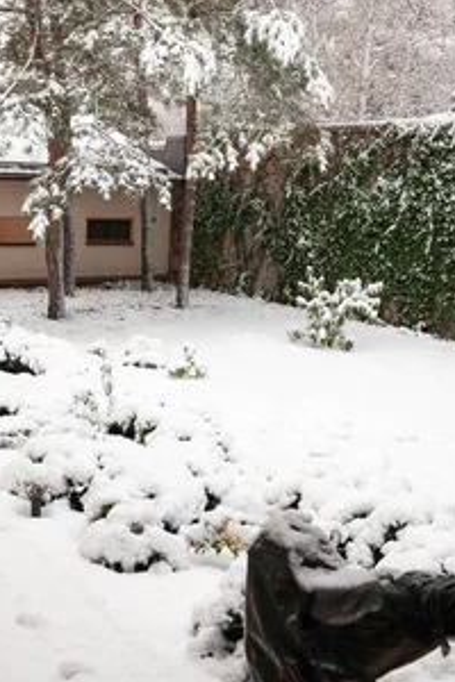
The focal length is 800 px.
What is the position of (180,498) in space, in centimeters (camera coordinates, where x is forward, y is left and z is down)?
(439, 25, 82)

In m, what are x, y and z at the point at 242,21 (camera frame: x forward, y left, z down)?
(10.73, -0.21, -4.44)

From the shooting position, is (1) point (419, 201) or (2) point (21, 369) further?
(1) point (419, 201)

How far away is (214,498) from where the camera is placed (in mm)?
4631

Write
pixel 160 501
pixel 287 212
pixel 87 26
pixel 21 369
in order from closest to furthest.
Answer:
pixel 160 501 < pixel 21 369 < pixel 87 26 < pixel 287 212

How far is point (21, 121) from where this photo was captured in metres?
9.89

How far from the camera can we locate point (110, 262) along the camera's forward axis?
16.5 m

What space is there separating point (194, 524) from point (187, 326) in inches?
298

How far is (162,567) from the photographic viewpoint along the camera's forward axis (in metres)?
4.06

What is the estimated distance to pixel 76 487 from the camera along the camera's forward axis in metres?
4.68

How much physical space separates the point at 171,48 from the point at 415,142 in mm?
3615

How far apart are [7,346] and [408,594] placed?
6.86 meters

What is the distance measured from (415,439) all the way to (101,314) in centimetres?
699

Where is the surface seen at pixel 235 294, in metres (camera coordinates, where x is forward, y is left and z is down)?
(14.98, -0.14, -0.89)

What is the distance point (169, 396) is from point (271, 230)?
25.2 ft

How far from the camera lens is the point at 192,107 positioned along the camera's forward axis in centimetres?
1235

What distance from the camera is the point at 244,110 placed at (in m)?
12.0

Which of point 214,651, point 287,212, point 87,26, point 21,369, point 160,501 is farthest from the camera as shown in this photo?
point 287,212

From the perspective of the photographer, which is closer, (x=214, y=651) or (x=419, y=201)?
(x=214, y=651)

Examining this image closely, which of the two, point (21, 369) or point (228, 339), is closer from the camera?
point (21, 369)

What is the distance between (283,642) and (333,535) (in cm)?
248

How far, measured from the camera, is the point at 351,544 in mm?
3748

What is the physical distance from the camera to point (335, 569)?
4.89ft
